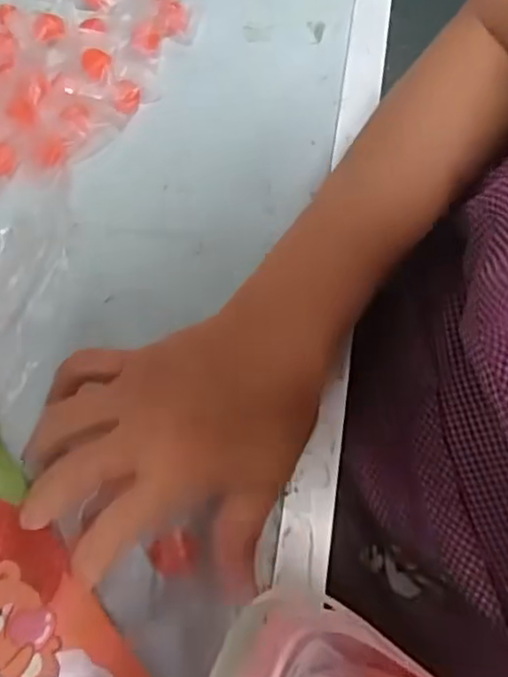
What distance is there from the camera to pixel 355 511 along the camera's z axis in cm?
44.6

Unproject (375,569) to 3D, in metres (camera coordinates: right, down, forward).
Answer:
(0.071, 0.134, 0.429)

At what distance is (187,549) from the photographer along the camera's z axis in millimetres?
315

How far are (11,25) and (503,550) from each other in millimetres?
410

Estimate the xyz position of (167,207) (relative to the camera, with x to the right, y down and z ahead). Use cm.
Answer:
(-5.3, -8.0, 36.8)

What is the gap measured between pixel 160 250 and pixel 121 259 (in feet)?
0.076

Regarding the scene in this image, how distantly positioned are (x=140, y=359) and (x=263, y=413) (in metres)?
0.064

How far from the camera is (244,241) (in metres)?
0.364

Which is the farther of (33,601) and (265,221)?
(265,221)

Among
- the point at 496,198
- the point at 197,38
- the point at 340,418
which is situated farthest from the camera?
the point at 197,38

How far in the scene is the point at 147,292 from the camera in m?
0.358

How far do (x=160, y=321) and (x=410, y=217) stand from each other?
14.6 cm

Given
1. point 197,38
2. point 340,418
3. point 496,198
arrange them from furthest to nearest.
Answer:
1. point 197,38
2. point 340,418
3. point 496,198

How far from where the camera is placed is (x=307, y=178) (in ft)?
1.217

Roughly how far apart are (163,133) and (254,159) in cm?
6.0

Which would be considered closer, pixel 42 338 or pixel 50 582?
pixel 50 582

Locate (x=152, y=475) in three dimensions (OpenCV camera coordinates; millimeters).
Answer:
(-44, 55, 280)

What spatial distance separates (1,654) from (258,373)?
15.9 centimetres

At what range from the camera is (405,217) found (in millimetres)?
307

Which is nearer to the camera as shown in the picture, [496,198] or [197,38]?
[496,198]

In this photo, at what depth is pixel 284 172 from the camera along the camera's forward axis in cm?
37.3

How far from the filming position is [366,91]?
0.379 m

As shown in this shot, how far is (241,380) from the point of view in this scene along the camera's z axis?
29.5cm
